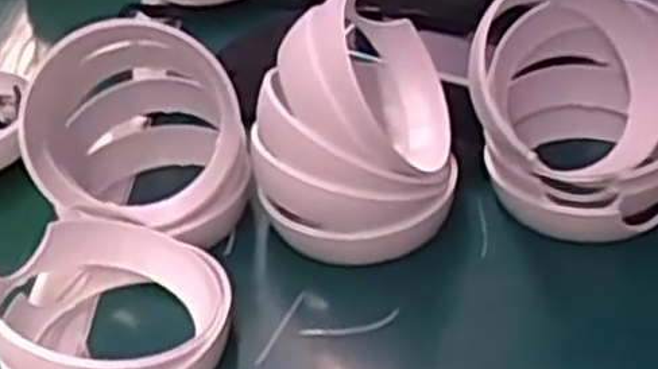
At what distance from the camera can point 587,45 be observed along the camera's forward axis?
1.934 ft

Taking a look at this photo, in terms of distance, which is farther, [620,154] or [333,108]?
[620,154]

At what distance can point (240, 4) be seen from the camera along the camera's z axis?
2.745ft

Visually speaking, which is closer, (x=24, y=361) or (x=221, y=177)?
(x=24, y=361)

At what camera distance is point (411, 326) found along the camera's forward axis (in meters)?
0.506

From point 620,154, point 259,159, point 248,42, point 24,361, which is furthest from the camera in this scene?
point 248,42

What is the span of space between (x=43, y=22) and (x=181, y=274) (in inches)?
22.98

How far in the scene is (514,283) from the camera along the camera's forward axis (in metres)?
0.522

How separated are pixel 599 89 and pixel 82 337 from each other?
0.347 metres

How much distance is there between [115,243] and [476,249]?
20.3cm

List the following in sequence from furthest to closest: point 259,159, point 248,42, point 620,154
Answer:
point 248,42
point 620,154
point 259,159

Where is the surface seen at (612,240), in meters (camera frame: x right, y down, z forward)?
(0.162, 0.032, 0.546)

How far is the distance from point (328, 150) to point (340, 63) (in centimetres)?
4.7

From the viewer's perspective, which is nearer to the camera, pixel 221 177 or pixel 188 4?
pixel 221 177

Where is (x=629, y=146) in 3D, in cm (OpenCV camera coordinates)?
(18.6, -2.4, 59.1)

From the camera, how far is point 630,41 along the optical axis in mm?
571

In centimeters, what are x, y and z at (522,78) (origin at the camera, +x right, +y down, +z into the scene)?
(12.3, -6.7, 60.4)

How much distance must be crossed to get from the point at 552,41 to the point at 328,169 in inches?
6.98

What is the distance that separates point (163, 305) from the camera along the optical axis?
1.801 ft

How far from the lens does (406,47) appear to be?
1.926 feet

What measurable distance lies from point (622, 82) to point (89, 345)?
0.355 metres

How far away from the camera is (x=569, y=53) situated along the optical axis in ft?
1.952

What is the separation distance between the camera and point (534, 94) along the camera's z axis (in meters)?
0.611
